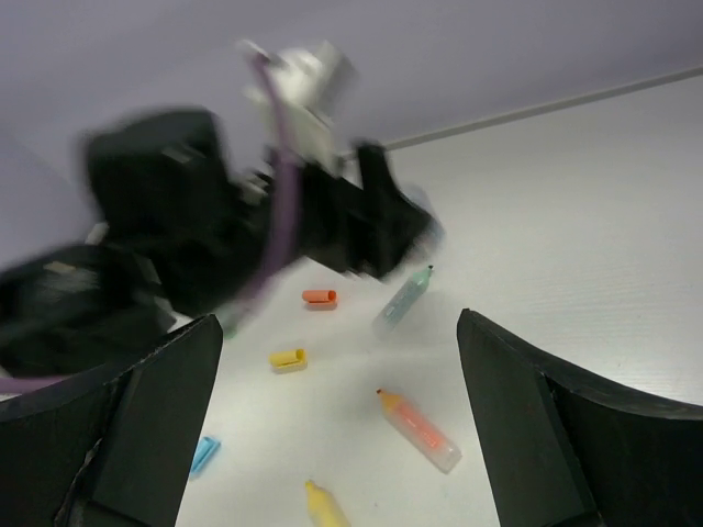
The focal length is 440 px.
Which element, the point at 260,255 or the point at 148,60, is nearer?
the point at 260,255

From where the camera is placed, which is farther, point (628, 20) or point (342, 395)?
point (628, 20)

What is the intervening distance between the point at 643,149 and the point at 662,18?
174 millimetres

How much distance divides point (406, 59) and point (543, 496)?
62.8 cm

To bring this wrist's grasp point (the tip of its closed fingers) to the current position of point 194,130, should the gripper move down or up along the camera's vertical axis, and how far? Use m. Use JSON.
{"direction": "up", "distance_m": 0.084}

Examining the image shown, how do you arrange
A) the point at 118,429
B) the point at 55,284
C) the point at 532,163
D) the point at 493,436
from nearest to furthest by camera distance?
the point at 118,429
the point at 493,436
the point at 55,284
the point at 532,163

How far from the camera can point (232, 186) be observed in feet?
0.72

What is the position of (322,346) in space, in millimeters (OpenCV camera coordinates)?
(-37, 95, 517)

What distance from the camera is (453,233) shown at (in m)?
0.54

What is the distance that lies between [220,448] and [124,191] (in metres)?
0.38

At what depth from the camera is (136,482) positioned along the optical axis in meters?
0.09

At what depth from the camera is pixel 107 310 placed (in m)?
0.21

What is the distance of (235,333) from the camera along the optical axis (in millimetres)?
579

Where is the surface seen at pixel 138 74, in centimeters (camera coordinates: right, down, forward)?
(-34.1, -30.6, 68.1)

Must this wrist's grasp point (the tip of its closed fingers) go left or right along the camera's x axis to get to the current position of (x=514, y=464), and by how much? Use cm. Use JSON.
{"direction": "right", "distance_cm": 4.2}

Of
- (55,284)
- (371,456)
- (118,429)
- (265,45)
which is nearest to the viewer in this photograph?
(118,429)

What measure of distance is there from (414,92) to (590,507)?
657mm

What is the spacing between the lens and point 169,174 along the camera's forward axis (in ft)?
0.64

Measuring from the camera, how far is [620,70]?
1.923 feet

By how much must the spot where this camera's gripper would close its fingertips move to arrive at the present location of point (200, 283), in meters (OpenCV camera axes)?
(-0.078, -0.010, 0.085)

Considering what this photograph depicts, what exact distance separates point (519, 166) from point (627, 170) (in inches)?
4.87

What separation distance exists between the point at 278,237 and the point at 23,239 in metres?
0.81

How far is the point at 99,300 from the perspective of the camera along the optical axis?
0.702 ft

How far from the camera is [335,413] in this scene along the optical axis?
18.12 inches

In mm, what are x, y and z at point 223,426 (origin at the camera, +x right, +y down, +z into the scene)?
(-152, 187, 504)

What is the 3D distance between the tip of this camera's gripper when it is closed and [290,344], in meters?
0.40

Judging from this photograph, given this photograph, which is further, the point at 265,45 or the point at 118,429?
the point at 265,45
